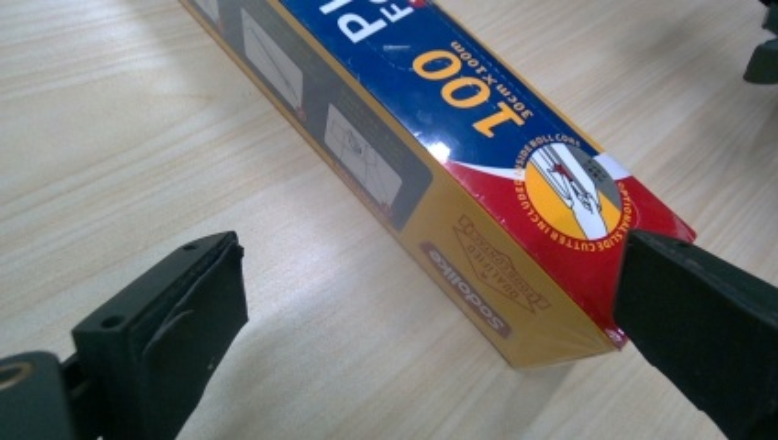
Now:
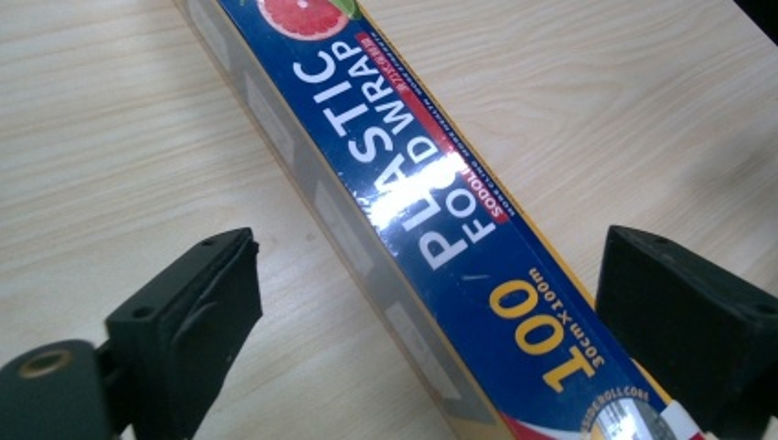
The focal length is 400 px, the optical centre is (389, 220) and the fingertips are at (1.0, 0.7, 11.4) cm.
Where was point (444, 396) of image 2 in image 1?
[390, 202]
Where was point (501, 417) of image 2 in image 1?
[433, 159]
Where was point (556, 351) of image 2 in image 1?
[484, 105]
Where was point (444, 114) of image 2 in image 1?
out of view
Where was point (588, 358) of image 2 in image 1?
[516, 111]
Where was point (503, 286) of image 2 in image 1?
[426, 55]
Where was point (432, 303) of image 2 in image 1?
[354, 68]
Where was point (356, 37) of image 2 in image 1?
out of view
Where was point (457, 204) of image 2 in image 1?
out of view
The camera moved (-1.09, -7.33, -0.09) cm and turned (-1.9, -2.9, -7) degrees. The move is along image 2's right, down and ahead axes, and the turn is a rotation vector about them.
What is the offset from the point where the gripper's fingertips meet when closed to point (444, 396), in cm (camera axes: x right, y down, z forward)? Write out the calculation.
In image 1: (390, 202)
Lens distortion: small
With the camera's turn undone = (390, 202) rotated by (1.9, 2.9, 7) degrees = (413, 190)
Shift in y = 190 − 396 = -206 px
Pixels from centre = 190 − 220 = -30 px
Depth = (focal length × move down − pixels from centre × move ahead) / shift = (400 × (-7.33) − (-30) × (-0.09)) / (-206) = (-2932 − 2.7) / (-206) = -2934.7 / (-206) = 14.2 cm
Right of the camera = (x − centre x) × depth / focal length = (444 − 389) × 14.2 / 400 = 2.0 cm
Down from the camera = (y − centre y) × depth / focal length = (396 − 220) × 14.2 / 400 = 6.2 cm
From the fingertips = (right, down, depth) − fingertips = (2.0, 6.2, 14.2) − (1.0, 0.7, 11.4) = (1.0, 5.5, 2.8) cm
Is that point where the fingertips would close? no
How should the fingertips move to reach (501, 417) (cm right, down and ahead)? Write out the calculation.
In image 1: (433, 159)
Lens distortion: small
With the camera's turn undone = (433, 159) rotated by (1.9, 2.9, 7) degrees = (462, 152)
Shift in y = 152 − 417 = -265 px
Pixels from centre = 152 − 220 = -68 px
Depth = (focal length × move down − pixels from centre × move ahead) / shift = (400 × (-7.33) − (-68) × (-0.09)) / (-265) = (-2932 − 6.12) / (-265) = -2938.12 / (-265) = 11.1 cm
Right of the camera = (x − centre x) × depth / focal length = (501 − 389) × 11.1 / 400 = 3.1 cm
Down from the camera = (y − centre y) × depth / focal length = (417 − 220) × 11.1 / 400 = 5.5 cm
From the fingertips = (right, down, depth) − fingertips = (3.1, 5.5, 11.1) − (1.0, 0.7, 11.4) = (2.1, 4.8, -0.3) cm
Is that point where the fingertips would close? no
